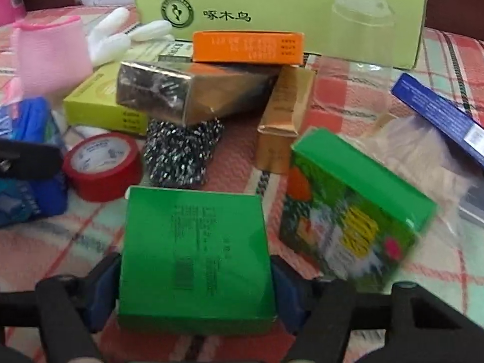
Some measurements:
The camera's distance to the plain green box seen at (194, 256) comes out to 12.9 centimeters.
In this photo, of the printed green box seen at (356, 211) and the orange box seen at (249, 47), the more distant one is the orange box.
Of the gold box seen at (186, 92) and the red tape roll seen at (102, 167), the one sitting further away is the red tape roll.
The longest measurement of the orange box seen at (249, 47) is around 6.6 centimeters.
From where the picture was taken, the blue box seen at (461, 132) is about 17.3 centimeters away.
